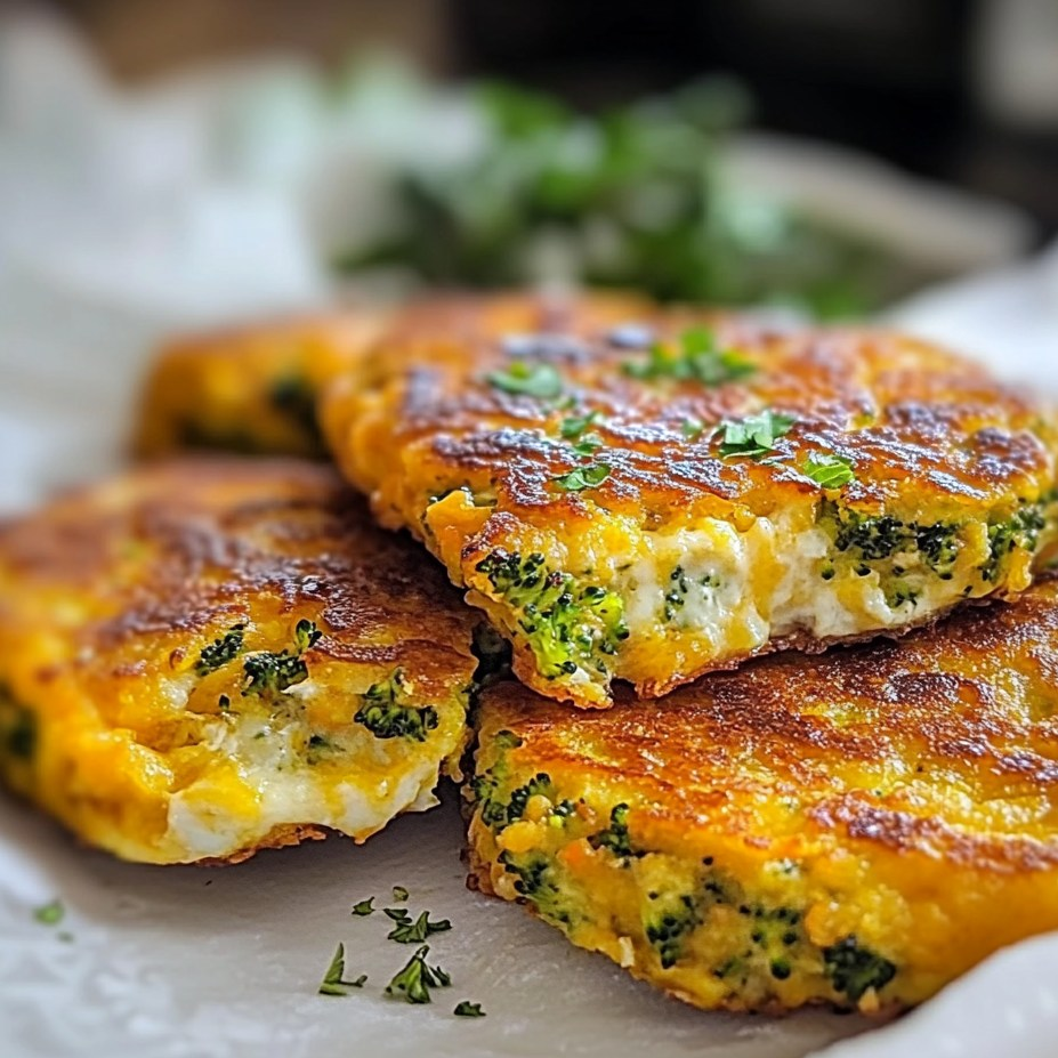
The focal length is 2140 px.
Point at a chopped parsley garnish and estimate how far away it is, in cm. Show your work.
Pixel: (692, 360)
Endpoints: (622, 366), (751, 361)
Size in pixels = sqrt((751 - 622)**2 + (366 - 361)**2) = 129 px
Physical size ~ 1.6 cm
Distance from the camera = focal length * physical size / size in pixels = 2140 * 1.6 / 129 = 26.5 cm
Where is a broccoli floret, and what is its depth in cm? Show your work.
Pixel: (556, 613)
Endpoints: (487, 555), (611, 654)
Size in pixels = sqrt((611 - 487)**2 + (654 - 555)**2) = 159 px
Physical size ~ 1.6 cm
Distance from the camera = focal length * physical size / size in pixels = 2140 * 1.6 / 159 = 21.5 cm
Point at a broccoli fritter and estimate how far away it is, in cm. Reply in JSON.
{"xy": [708, 486], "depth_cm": 23.2}
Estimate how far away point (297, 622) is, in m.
0.243
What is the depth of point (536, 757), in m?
0.222
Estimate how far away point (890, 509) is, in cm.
23.2
